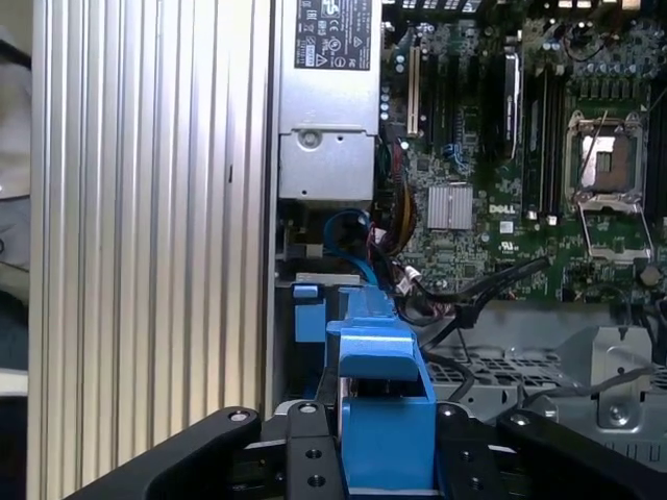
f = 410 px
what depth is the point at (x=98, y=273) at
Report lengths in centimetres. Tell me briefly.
From where the picture was taken, the point at (x=98, y=273) is about 45 cm away.
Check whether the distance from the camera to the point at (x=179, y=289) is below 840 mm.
Yes.
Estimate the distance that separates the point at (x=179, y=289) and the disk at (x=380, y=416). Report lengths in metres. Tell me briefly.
Between the point at (x=179, y=289) and the disk at (x=380, y=416), the distance is 0.38 m.
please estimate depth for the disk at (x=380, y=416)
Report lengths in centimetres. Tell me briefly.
The camera sees the disk at (x=380, y=416) at a depth of 10 cm.
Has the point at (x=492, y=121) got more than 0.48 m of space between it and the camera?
No.
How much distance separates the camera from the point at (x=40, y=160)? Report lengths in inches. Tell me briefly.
From the viewpoint of this photo, the point at (x=40, y=160) is 17 in away.
